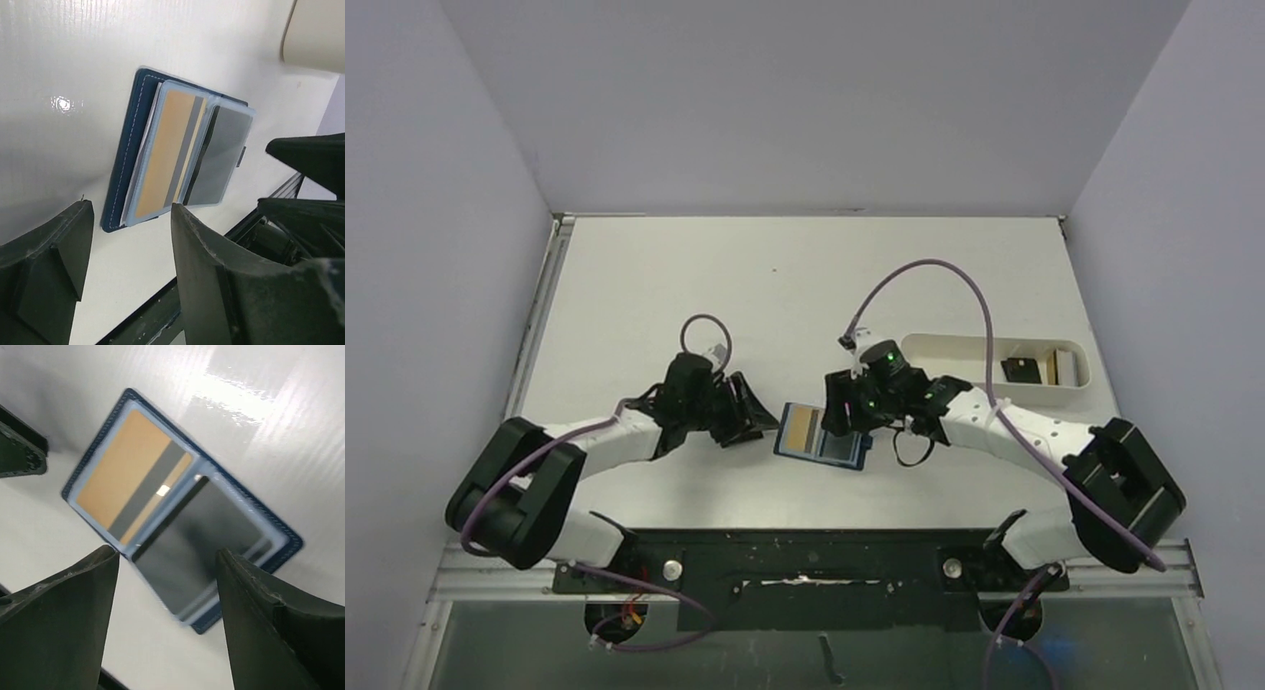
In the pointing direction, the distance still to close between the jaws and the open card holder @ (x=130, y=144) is 0.039 metres.
